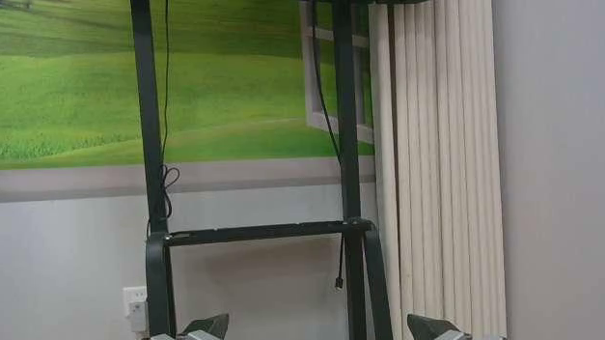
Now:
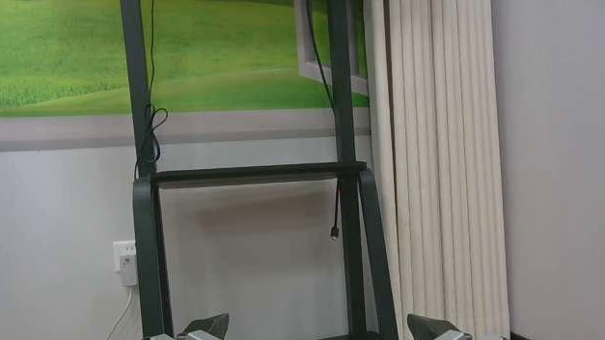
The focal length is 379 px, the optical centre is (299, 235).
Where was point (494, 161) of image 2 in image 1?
[495, 212]
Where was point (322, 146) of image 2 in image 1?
[328, 193]
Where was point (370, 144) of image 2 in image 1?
[374, 191]
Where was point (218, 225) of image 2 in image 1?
[225, 271]
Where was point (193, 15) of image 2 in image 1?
[204, 69]
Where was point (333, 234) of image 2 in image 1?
[337, 284]
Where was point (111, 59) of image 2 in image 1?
[125, 111]
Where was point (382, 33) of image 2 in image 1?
[388, 89]
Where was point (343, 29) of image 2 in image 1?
[350, 85]
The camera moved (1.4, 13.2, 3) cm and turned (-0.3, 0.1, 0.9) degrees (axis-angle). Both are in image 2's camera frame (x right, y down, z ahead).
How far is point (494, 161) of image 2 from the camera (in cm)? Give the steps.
In image 1: (495, 212)
Lens distortion: small
With the camera's turn undone = (495, 212) rotated by (0.3, -0.1, -0.9) degrees = (494, 207)
Parallax in y = 207 - 161 = 46 px
Pixels from centre = 207 - 235 = -28 px
Depth = (focal length * move down - pixels from centre * move ahead) / parallax = (379 * 13.2 - (-28) * 3) / 46 = (5002.8 - (-84)) / 46 = 5086.8 / 46 = 110.6 cm
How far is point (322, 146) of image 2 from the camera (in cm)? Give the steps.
In image 1: (328, 193)
Lens distortion: small
With the camera's turn undone = (328, 193) rotated by (0.3, -0.1, -0.9) degrees = (327, 191)
Parallax in y = 191 - 146 = 45 px
Pixels from centre = 191 - 235 = -44 px
Depth = (focal length * move down - pixels from centre * move ahead) / parallax = (379 * 13.2 - (-44) * 3) / 45 = (5002.8 - (-132)) / 45 = 5134.8 / 45 = 114.1 cm
